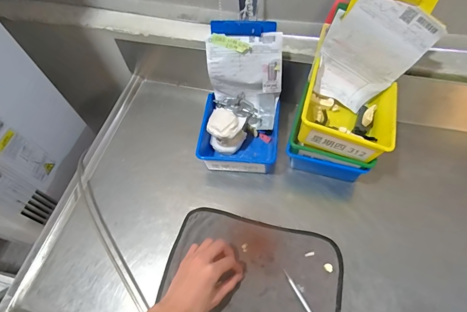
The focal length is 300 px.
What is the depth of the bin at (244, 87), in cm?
58.5
